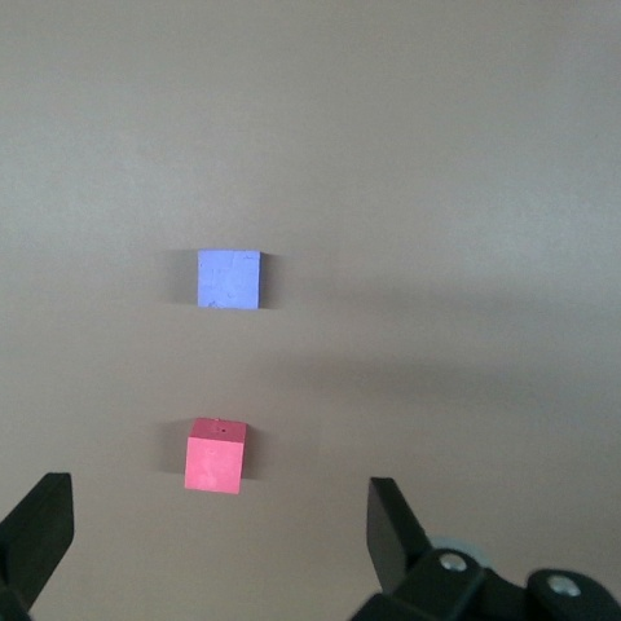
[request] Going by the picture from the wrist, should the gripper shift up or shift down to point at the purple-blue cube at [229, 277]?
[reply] Up
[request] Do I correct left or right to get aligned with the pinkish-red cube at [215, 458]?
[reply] Left
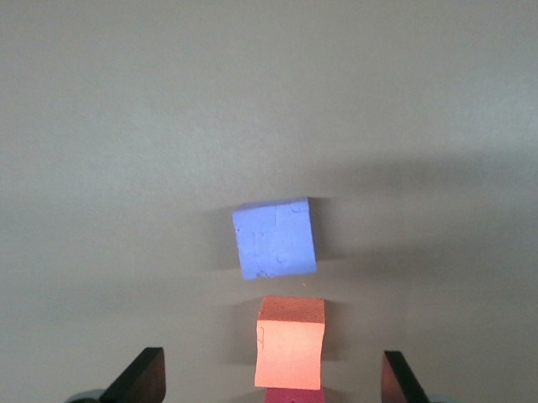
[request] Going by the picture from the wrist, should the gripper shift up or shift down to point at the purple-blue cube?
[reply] Up
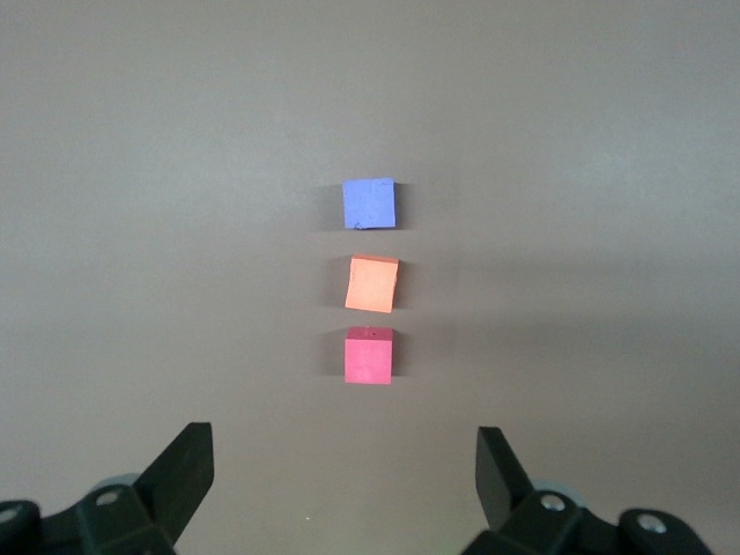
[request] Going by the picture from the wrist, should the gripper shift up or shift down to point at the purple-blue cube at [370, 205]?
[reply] Up
